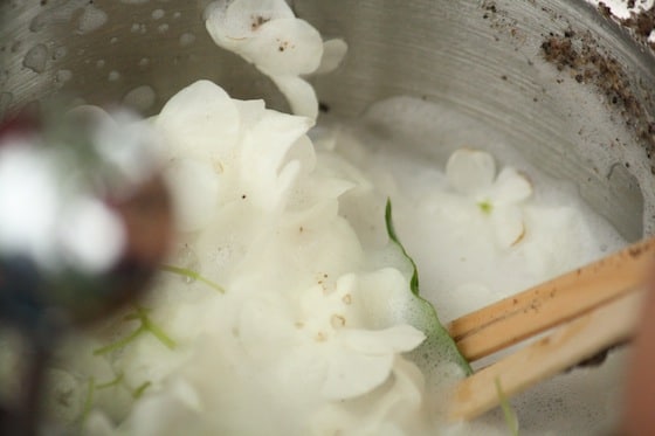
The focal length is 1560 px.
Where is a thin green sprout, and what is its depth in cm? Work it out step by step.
Location: (193, 276)
Edges: (161, 265), (225, 291)
Size in the image = √((225 - 161)² + (291 - 265)²) = 69 px
True size ≈ 1.3 cm
Distance from the camera = focal length · true size / size in the image = 1560 · 1.3 / 69 = 29.4 cm
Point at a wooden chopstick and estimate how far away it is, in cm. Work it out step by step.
Location: (552, 303)
Edges: (456, 343), (653, 256)
Size in the image = √((653 - 456)² + (343 - 256)²) = 215 px
True size ≈ 3.9 cm
Distance from the camera = focal length · true size / size in the image = 1560 · 3.9 / 215 = 28.3 cm
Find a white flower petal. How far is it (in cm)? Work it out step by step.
Location: (383, 339)
Edges: (343, 340), (425, 338)
Size in the image = √((425 - 343)² + (340 - 338)²) = 82 px
True size ≈ 1.6 cm
Distance from the camera = focal length · true size / size in the image = 1560 · 1.6 / 82 = 30.4 cm
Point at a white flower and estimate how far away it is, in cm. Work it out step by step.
Location: (491, 192)
Edges: (457, 150), (524, 234)
Size in the image = √((524 - 457)² + (234 - 150)²) = 107 px
True size ≈ 2.4 cm
Distance from the camera = focal length · true size / size in the image = 1560 · 2.4 / 107 = 35.0 cm
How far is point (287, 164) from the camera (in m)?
0.315
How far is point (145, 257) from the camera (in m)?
0.266
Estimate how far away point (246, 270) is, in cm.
30.7
